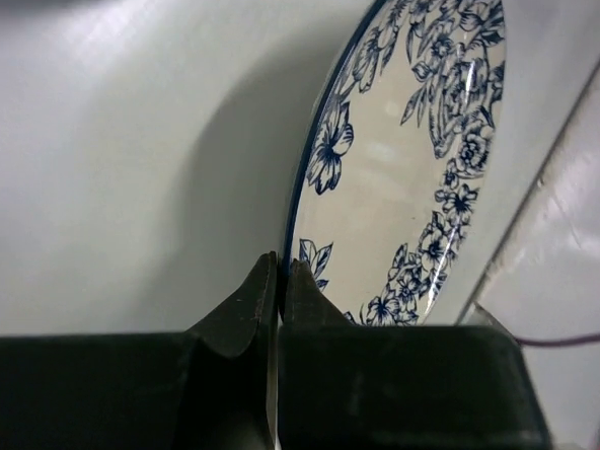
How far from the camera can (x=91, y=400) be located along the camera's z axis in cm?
3.1

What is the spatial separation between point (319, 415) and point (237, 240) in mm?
169

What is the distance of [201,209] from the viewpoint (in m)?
0.184

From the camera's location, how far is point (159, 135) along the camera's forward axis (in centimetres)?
16.7

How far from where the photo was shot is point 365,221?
0.593 ft

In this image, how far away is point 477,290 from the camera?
331 mm

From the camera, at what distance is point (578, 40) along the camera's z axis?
1.082 ft

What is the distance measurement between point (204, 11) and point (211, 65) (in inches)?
0.84

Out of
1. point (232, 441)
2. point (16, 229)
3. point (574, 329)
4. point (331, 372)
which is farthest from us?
point (574, 329)

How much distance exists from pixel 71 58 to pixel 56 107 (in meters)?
0.019

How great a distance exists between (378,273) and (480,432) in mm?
171

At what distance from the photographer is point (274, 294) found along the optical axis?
0.359ft

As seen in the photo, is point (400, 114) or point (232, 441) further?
point (400, 114)

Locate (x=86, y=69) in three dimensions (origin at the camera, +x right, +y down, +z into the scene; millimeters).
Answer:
(-80, -58, 148)

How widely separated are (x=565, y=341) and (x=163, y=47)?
0.512m

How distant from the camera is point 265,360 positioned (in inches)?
3.45

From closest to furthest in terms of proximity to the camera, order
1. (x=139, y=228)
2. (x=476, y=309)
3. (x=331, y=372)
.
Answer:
(x=331, y=372) → (x=139, y=228) → (x=476, y=309)

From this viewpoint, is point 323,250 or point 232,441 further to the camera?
point 323,250

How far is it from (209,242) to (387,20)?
0.397 feet

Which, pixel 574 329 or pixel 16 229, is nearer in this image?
pixel 16 229

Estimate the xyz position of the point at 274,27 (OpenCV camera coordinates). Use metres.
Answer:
(-0.012, -0.092, 0.183)

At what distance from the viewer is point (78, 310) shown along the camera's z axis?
0.166 meters

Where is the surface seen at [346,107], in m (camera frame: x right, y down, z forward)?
(0.017, -0.042, 0.142)
